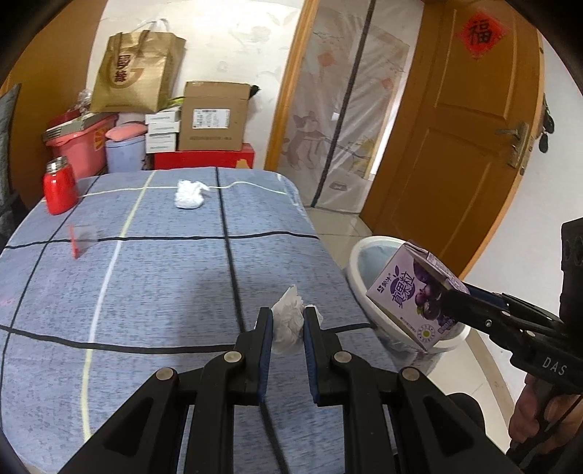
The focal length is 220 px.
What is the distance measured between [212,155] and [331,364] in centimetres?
83.8

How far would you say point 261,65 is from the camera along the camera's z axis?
0.68 m

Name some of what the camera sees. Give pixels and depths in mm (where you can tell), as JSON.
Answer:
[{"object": "small red-edged wrapper", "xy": [81, 239]}, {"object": "crumpled white tissue", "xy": [288, 317], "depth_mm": 123}, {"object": "red bottle", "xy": [58, 189]}]

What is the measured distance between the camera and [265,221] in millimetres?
344

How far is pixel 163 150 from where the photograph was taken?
0.66 m

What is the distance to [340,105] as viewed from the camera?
1.10m

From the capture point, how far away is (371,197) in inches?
58.99

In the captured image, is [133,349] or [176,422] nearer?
[176,422]

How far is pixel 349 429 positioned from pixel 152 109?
884 mm

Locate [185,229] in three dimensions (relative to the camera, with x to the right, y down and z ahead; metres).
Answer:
(-0.148, -0.036, 0.296)

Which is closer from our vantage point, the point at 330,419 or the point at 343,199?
the point at 330,419

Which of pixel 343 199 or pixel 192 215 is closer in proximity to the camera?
pixel 192 215

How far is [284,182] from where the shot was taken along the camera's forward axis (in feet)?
1.72

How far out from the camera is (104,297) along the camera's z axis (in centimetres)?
17.8

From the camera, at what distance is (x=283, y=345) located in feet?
0.40

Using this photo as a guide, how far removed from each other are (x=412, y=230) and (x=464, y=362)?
0.75 m

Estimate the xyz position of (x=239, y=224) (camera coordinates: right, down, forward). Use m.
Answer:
(-0.075, -0.045, 0.331)

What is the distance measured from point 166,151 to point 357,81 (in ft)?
3.73
